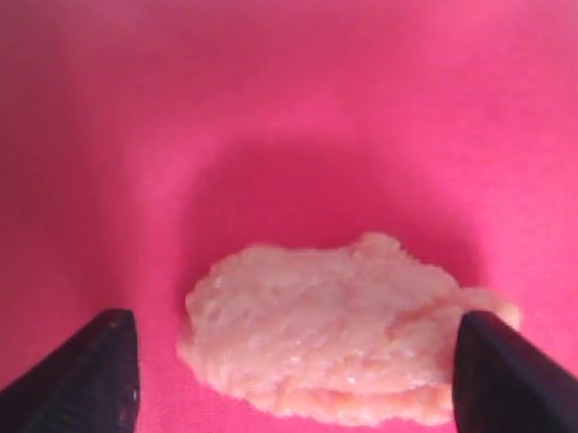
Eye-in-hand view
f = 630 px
<question>depth from camera for the point at column 493, row 163
I need it in meters. A rough figure will do. Just the number.</question>
<answer>0.16</answer>
<question>What depth would a depth sensor at the camera report for the point at column 185, row 213 in meters? A rough figure will do. Just the number.</question>
<answer>0.15</answer>
<question>Guess how far the point at column 513, row 223 is from the lens. I need it in meters. A rough figure will do. Just the number.</question>
<answer>0.16</answer>
<question>The point at column 131, row 236 is how far from the point at column 429, row 319 in meters? A rough figure will do. Just the number.</question>
<answer>0.07</answer>
<question>What depth would a depth sensor at the camera report for the point at column 42, row 319 in meters? A rough figure will do. Just the number.</question>
<answer>0.14</answer>
<question>I need the actual distance from the point at column 493, row 163 to the point at column 77, row 32, not the on-screen one. I need it in meters. A rough figure will do. Just the number.</question>
<answer>0.10</answer>
